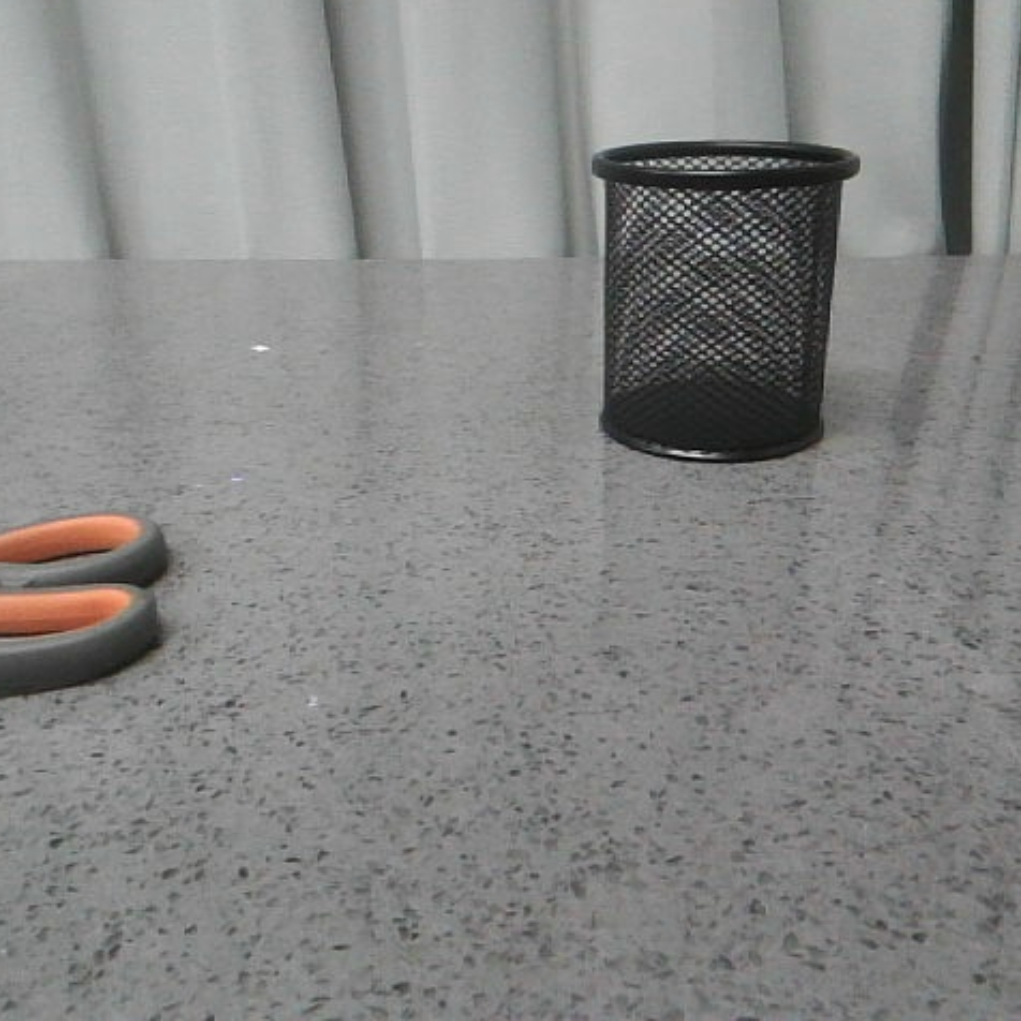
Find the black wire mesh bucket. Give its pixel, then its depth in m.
(715, 279), 0.334 m
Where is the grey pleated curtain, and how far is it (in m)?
(9, 127), 0.641 m
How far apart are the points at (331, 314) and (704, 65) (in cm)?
27.8
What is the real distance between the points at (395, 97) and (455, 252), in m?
0.11
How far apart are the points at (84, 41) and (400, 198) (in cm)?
21.7
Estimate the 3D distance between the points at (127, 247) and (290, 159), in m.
0.15
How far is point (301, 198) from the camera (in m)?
0.66
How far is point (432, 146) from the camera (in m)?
0.65
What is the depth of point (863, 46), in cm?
66.8
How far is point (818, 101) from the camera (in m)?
0.69
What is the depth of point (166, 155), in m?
0.69
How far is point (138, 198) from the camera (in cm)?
70.5
